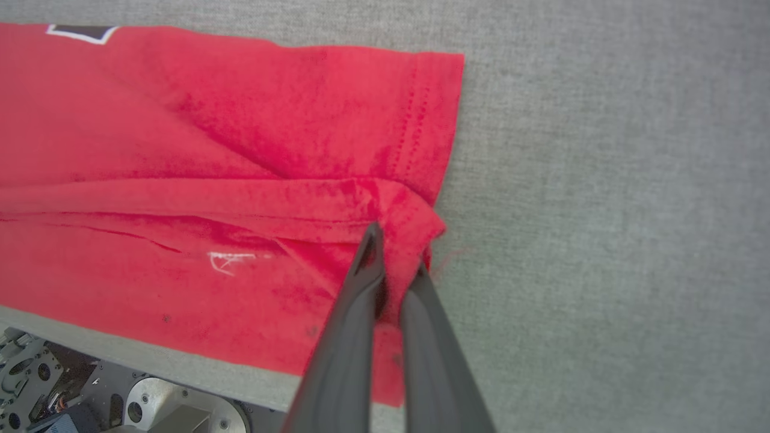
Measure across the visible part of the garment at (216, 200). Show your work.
Real size ≈ 14.0 cm
Edge pixels: (202, 355), (232, 37)
Apparent size = √((232 − 202)² + (355 − 37)²) = 319 px
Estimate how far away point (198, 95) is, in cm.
11.3
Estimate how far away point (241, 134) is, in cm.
11.5
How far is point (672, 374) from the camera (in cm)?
11.0
